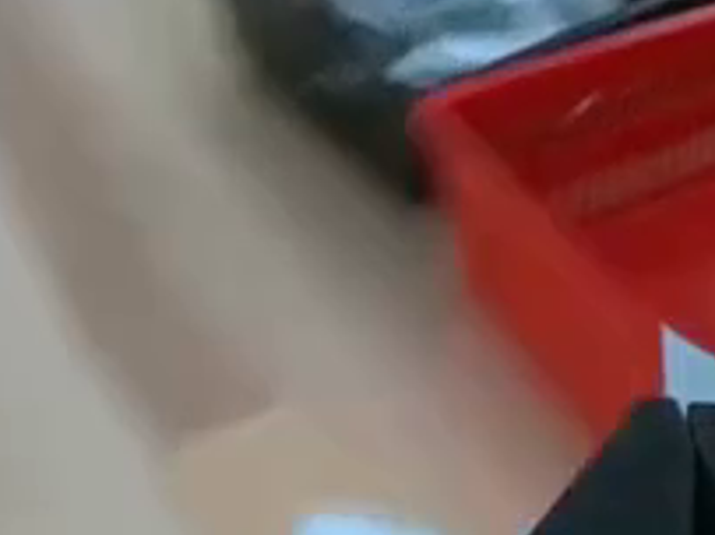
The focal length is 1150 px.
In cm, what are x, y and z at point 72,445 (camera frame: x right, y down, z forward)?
(-5.9, 3.8, 25.9)

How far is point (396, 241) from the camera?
1.008 feet

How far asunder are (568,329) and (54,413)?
0.371 feet

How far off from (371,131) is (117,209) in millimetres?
68

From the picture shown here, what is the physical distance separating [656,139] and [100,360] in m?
0.15

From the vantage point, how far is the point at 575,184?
30.0 cm

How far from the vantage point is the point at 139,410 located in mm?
266

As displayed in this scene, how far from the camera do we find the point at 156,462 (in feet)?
0.84

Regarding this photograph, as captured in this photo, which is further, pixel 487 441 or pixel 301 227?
pixel 301 227

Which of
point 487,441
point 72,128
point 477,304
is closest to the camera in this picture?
point 487,441

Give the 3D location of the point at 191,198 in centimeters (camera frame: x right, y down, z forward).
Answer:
(-4.2, -1.8, 31.4)

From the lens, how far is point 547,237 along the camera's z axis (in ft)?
0.77

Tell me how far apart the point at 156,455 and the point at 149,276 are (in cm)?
5.3

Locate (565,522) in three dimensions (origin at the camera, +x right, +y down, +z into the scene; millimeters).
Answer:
(14, 18, 78)

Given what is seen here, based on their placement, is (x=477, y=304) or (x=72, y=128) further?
(x=72, y=128)

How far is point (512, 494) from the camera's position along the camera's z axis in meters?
0.25

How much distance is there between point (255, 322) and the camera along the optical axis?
0.28 meters

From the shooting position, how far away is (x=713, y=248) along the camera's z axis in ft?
1.01

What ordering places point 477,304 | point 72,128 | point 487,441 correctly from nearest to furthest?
point 487,441 < point 477,304 < point 72,128

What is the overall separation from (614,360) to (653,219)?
9.1 cm

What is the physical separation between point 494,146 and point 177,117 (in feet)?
0.34

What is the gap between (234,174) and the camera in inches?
12.67
